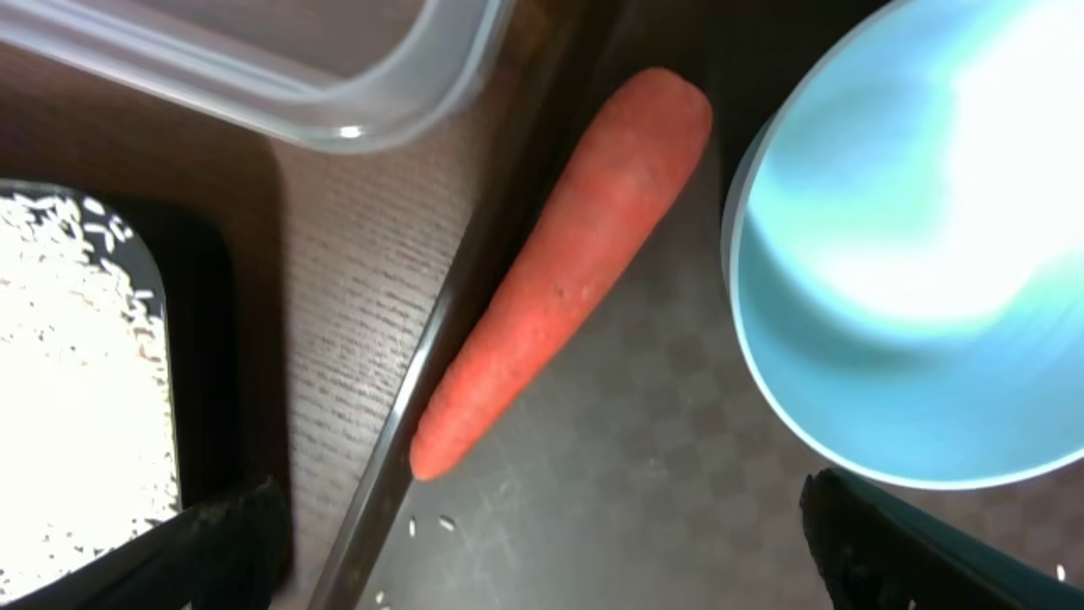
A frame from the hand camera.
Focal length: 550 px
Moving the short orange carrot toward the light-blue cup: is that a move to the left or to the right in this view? Right.
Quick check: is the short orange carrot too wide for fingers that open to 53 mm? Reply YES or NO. NO.
